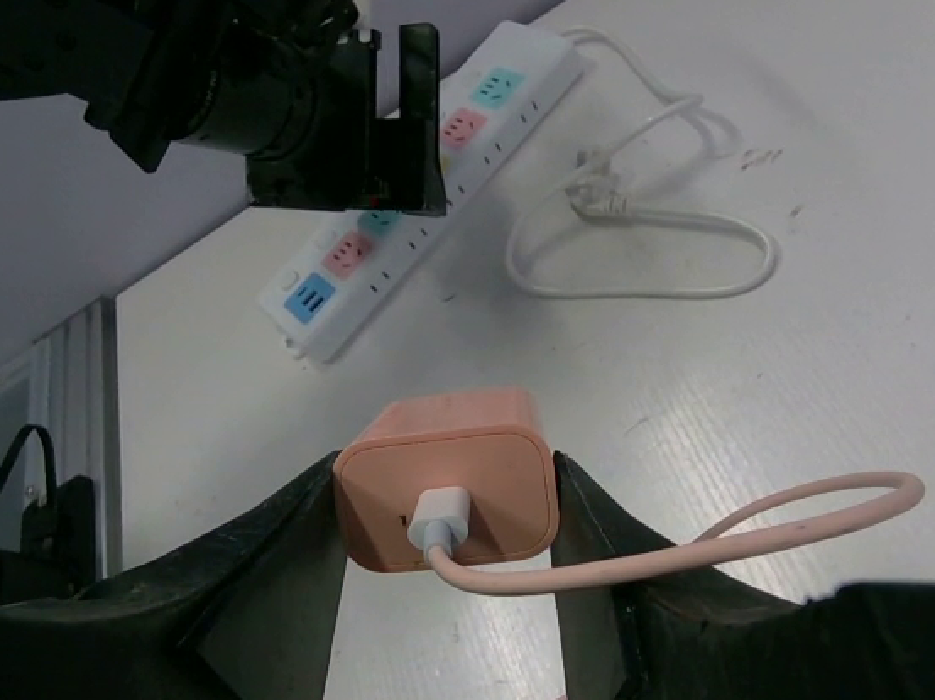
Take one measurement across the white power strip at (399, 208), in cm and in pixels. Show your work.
Actual size ≈ 30.7 cm
Edges: (287, 338), (553, 33)
Apparent size = √((553 - 287)² + (338 - 33)²) = 405 px
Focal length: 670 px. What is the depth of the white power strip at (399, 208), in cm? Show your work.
Depth = focal length × actual size / apparent size = 670 × 30.7 / 405 = 50.8 cm
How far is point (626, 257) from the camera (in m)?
0.422
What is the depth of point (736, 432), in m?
0.350
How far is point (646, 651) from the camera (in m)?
0.060
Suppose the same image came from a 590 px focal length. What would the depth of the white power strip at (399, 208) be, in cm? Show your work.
Depth = focal length × actual size / apparent size = 590 × 30.7 / 405 = 44.7 cm
